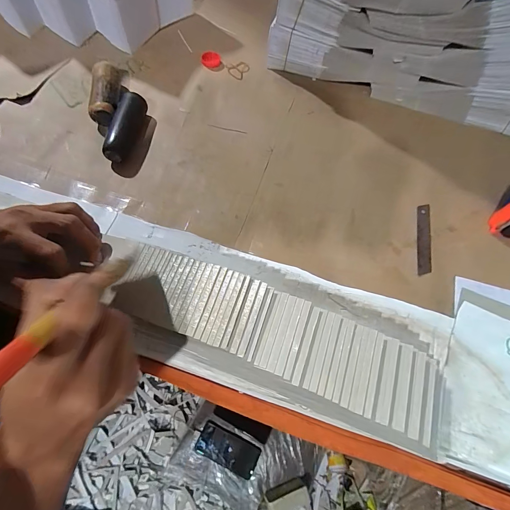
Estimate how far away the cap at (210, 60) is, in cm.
52.0
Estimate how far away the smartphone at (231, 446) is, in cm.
83.0
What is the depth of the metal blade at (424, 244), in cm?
38.9
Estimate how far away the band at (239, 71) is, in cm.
52.0
